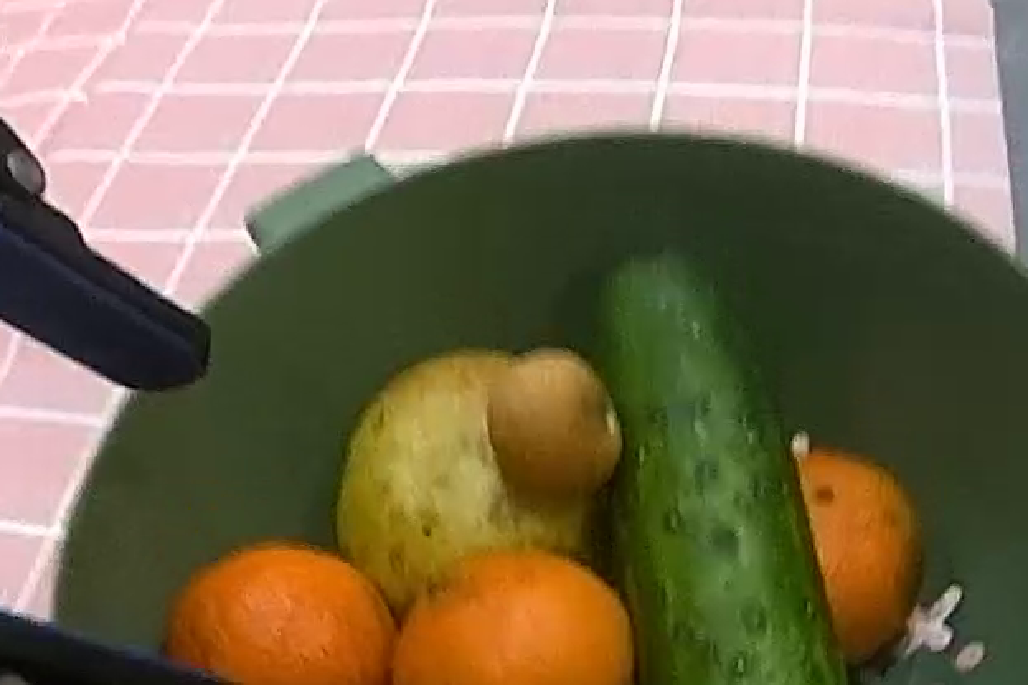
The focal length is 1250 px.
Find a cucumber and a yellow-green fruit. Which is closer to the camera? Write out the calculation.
Cucumber: at (740, 679), depth ≈ 20.3 cm
Yellow-green fruit: at (428, 499), depth ≈ 24.1 cm
Comparison: 20.3 < 24.1
Answer: cucumber
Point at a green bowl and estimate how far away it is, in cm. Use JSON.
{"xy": [905, 344], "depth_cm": 25.4}
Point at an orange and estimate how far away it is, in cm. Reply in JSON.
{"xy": [510, 664], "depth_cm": 20.4}
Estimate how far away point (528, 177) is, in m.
0.264
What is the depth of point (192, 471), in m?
0.252
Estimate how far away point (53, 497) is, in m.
0.333
